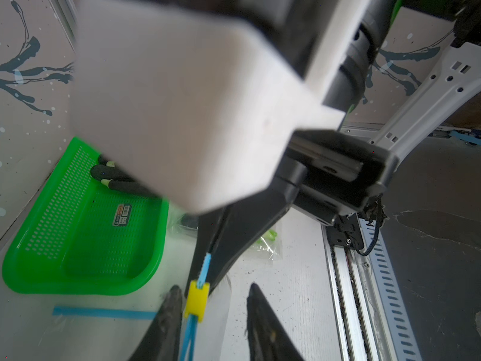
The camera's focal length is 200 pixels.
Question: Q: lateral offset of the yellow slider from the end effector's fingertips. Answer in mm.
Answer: 7 left

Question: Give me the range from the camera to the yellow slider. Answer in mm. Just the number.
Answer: 89

